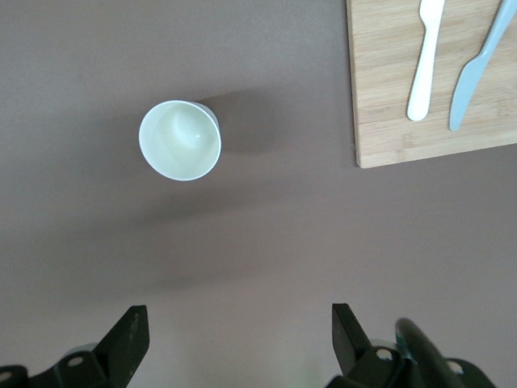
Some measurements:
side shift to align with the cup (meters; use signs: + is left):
0.083
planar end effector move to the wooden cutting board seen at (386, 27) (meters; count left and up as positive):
-0.142, 0.212
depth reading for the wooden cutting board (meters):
0.317
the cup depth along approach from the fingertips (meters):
0.218
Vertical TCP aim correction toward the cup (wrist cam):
up
